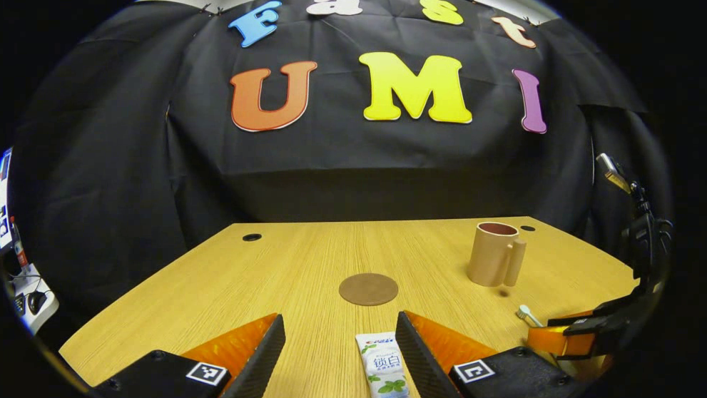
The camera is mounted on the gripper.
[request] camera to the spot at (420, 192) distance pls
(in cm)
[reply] 65.3
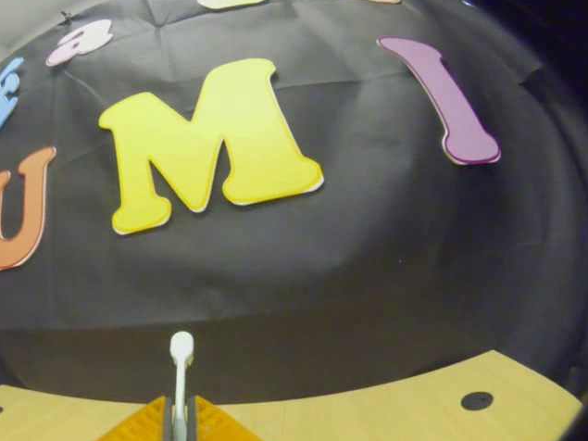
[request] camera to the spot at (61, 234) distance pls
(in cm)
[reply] 42.6
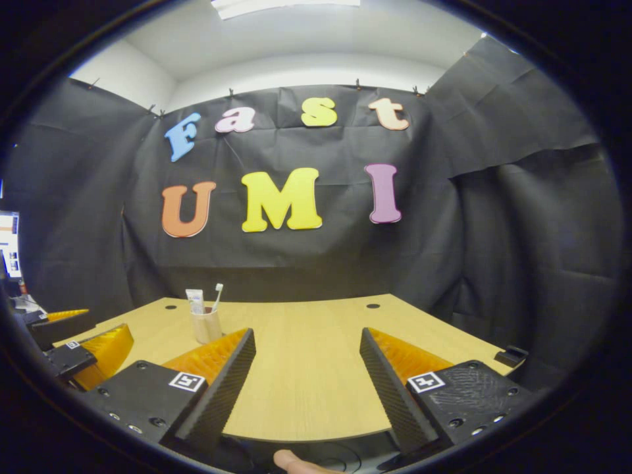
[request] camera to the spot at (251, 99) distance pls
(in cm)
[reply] 95.8
